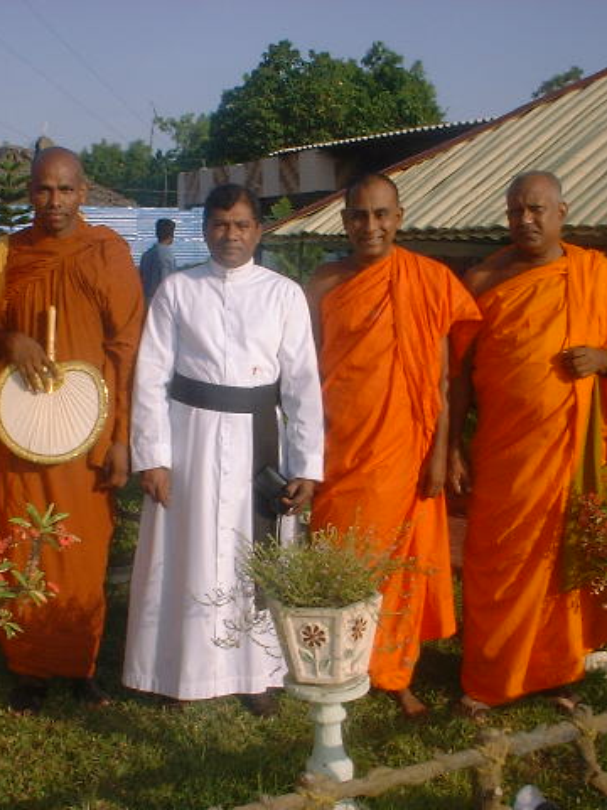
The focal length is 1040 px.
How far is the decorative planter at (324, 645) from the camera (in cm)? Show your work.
Edges: (269, 610), (380, 610)
True size ≈ 31.0 cm
Size in the image = 380 − 269 = 111 px
Depth = focal length × true size / size in the image = 1040 × 31.0 / 111 = 290.5 cm
